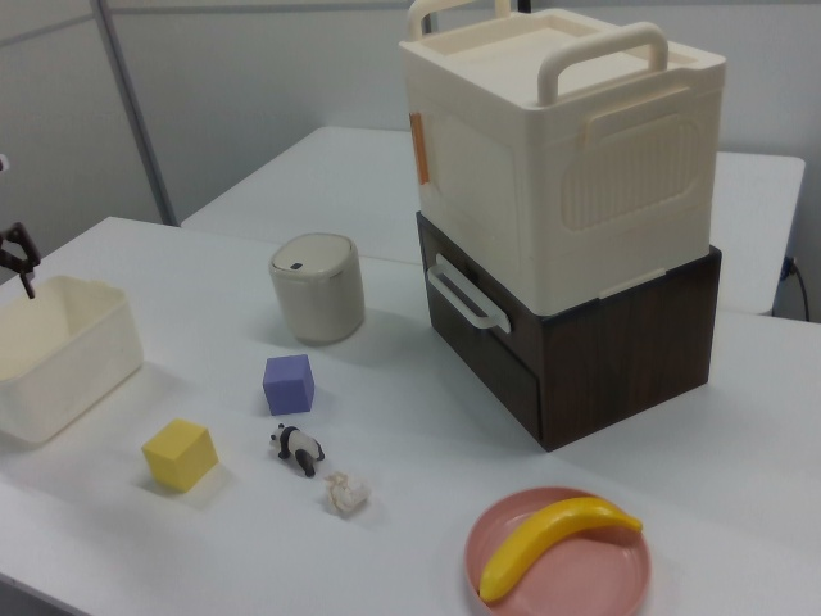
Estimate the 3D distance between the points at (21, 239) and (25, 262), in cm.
3.9
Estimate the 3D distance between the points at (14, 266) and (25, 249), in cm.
2.8
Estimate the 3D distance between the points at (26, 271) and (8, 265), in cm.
2.4
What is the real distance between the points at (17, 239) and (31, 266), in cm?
4.4
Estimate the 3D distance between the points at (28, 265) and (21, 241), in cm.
3.6
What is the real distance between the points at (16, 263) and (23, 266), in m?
0.011
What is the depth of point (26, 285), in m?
1.081
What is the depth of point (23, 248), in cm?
105.9
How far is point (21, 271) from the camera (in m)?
1.069
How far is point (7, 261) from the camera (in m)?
1.053
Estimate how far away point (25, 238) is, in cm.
105.7
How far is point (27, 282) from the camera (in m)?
1.081
